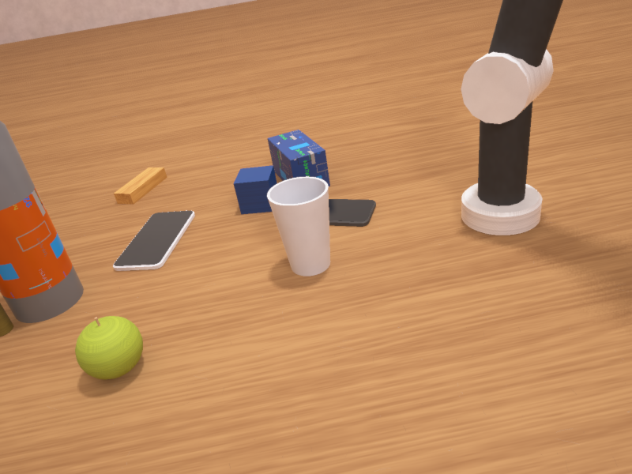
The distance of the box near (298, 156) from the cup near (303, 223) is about 24.3 cm.
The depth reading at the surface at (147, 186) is 93.3 cm.
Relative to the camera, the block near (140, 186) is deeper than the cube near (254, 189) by 13.0 cm.
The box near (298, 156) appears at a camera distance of 80.9 cm.
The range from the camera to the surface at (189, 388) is 51.0 cm.
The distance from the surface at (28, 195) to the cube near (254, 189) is 31.0 cm.
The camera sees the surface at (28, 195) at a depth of 59.1 cm.
